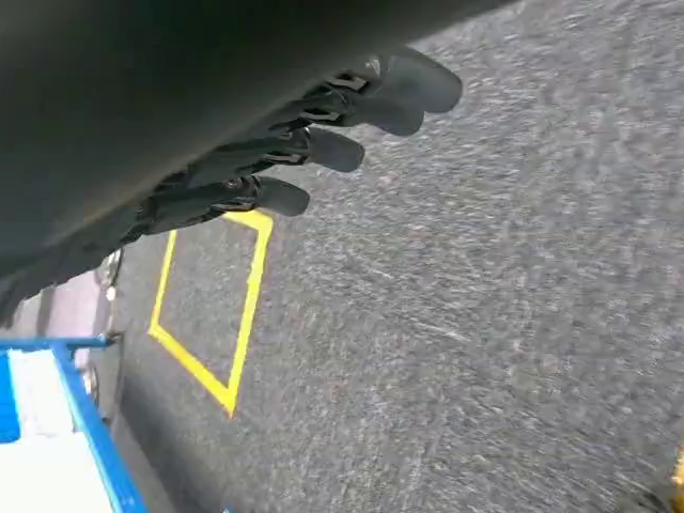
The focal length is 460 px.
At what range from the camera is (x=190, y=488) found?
910 mm

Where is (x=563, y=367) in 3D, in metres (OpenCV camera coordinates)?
(0.202, 0.101, 0.408)

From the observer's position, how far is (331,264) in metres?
0.622

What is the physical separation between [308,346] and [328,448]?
14.2 centimetres

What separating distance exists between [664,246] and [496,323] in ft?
0.532

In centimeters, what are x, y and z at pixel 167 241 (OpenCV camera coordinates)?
(-35.8, -3.2, 94.9)

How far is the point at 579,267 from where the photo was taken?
1.312 ft

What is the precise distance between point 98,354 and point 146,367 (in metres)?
0.298

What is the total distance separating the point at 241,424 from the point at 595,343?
0.592 m

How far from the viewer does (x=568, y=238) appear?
0.407 meters

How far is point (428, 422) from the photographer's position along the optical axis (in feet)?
1.686

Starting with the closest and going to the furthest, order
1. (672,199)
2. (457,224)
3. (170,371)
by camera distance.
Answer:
1. (672,199)
2. (457,224)
3. (170,371)

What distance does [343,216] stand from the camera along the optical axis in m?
0.607

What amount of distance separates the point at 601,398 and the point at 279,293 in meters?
0.453

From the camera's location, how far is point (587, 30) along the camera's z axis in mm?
395

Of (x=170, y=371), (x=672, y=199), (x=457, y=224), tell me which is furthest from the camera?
(x=170, y=371)

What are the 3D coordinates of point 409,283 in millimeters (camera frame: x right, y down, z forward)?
(79, 32, 531)

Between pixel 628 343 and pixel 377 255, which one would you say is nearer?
pixel 628 343

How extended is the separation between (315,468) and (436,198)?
1.371 ft

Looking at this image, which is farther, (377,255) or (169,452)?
(169,452)

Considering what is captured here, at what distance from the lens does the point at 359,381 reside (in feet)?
1.925

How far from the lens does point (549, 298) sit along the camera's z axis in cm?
41.8

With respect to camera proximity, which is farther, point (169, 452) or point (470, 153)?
point (169, 452)
